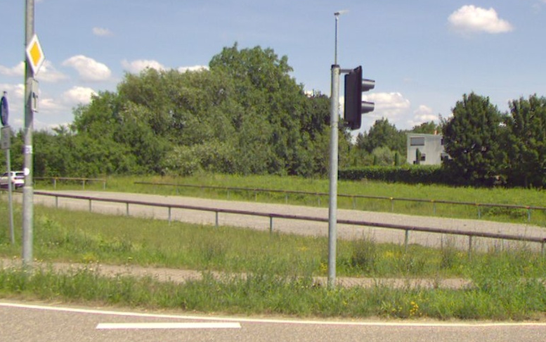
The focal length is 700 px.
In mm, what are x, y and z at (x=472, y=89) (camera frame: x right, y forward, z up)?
(22603, 78379, 8809)

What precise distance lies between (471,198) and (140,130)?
41.2 m

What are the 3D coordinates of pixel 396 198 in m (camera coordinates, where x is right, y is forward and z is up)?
(8.59, 48.01, -1.80)

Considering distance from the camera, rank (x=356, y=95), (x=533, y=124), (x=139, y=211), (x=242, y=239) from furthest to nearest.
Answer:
(x=533, y=124)
(x=139, y=211)
(x=242, y=239)
(x=356, y=95)

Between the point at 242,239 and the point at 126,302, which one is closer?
the point at 126,302

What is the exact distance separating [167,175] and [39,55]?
5834 centimetres

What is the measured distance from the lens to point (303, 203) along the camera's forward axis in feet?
158

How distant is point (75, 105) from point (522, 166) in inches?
1892

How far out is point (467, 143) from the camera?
248 ft

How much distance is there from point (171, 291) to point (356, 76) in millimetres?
3554

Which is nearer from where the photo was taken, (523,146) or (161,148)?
(523,146)

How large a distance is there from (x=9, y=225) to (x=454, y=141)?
6603 cm

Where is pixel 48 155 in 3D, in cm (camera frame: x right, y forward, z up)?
(-2168, 6845, 146)

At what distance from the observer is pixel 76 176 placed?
69.5m

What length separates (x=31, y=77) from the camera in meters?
9.27

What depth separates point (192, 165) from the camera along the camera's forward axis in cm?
7603

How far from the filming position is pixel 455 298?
829 cm

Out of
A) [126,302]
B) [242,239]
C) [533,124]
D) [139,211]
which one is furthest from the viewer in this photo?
[533,124]

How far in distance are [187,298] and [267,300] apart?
0.96 metres

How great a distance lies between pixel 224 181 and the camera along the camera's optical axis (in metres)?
61.8

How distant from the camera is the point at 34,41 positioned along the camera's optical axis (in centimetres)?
962

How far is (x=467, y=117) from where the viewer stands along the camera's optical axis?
76.6m
